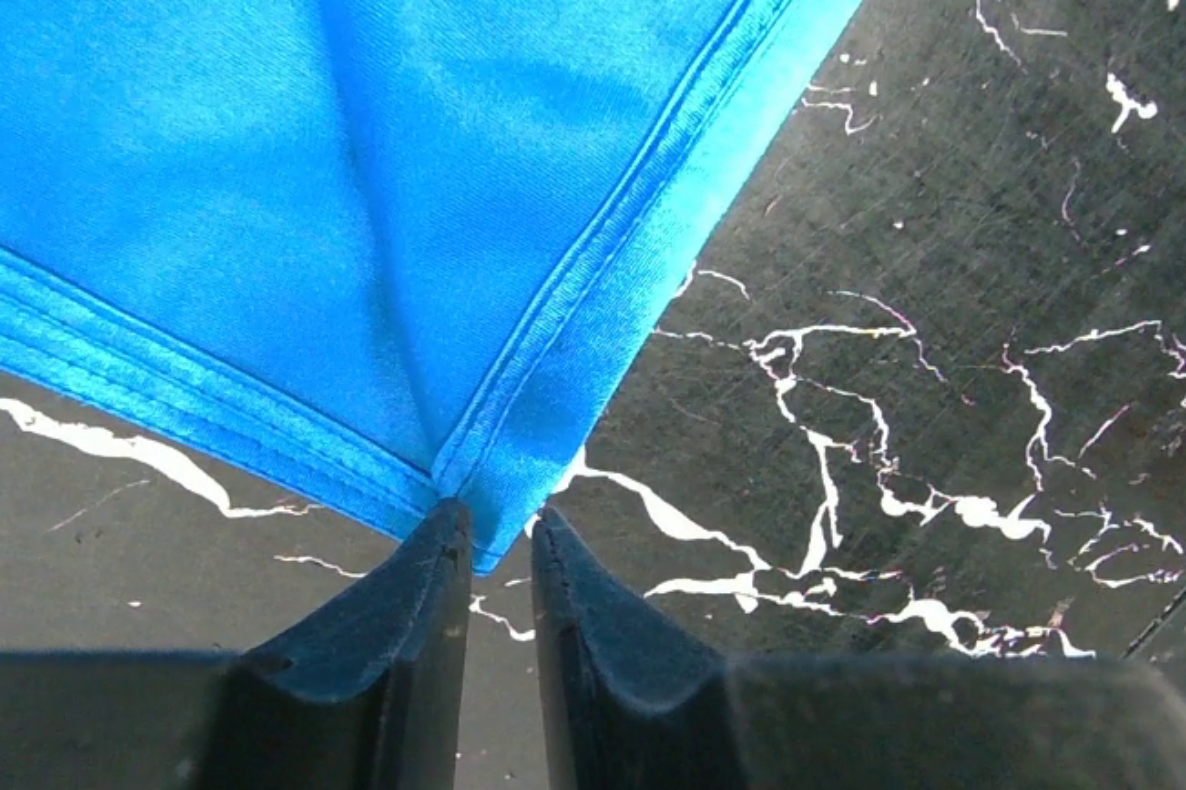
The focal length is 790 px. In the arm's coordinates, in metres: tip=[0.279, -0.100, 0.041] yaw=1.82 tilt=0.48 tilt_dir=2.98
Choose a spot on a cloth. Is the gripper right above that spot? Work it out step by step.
Cloth: pixel (301, 210)
Spot straight below the gripper: (484, 478)
Error right in the picture ≈ -0.032 m
Error up in the picture ≈ 0.054 m
Picture right, in the arm's axes = (cos(yaw), sin(yaw)) = (cos(1.82), sin(1.82)) = (-0.247, 0.969)
Picture up, in the arm's axes = (-sin(yaw), cos(yaw)) = (-0.969, -0.247)
Move = error right * picture right + error up * picture up = -0.032 * (-0.247, 0.969) + 0.054 * (-0.969, -0.247) = (-0.044, -0.044) m
New position = tip + move = (0.279, -0.100) + (-0.044, -0.044) = (0.235, -0.144) m
Length of the move = sqrt((-0.044)^2 + (-0.044)^2) = 0.062 m
Lined up (within 0.02 m)? 0.062 >= 0.02, so no
